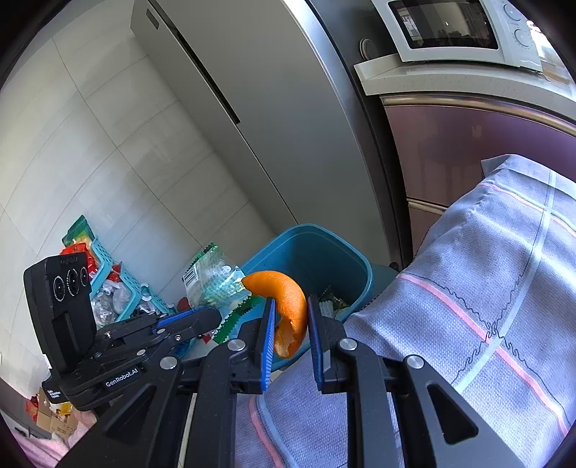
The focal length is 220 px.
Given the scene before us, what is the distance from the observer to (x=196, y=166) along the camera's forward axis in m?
1.118

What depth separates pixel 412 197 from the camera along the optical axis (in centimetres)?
57.7

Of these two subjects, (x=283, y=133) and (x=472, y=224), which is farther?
(x=283, y=133)

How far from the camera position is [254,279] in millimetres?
138

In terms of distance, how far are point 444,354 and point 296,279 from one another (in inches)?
12.42

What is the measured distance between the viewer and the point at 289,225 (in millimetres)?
1230

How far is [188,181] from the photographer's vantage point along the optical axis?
1.123 metres

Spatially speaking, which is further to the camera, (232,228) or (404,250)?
(232,228)

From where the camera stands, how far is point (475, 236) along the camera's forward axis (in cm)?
13.0

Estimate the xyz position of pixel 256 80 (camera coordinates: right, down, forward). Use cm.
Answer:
(-9.6, -48.5, 49.4)

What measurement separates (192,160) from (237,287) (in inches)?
46.71

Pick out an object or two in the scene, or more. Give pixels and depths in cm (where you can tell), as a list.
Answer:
- turquoise basket (105, 271): 76.4 cm
- wrapper (208, 277): 16.5 cm
- grey-blue checked cloth (486, 287)

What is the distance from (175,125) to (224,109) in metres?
0.459

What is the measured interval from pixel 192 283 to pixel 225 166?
1210mm

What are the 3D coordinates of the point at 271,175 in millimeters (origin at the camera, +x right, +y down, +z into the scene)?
(-79, -318, 910)

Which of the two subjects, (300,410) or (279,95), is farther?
(279,95)

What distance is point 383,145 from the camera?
51.7 cm

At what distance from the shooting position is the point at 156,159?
3.184ft
